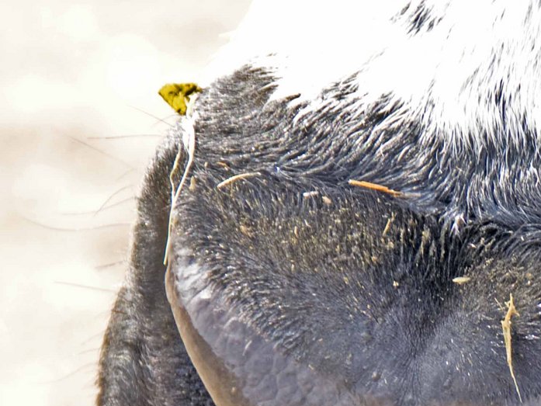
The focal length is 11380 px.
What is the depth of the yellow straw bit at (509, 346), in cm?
215.3
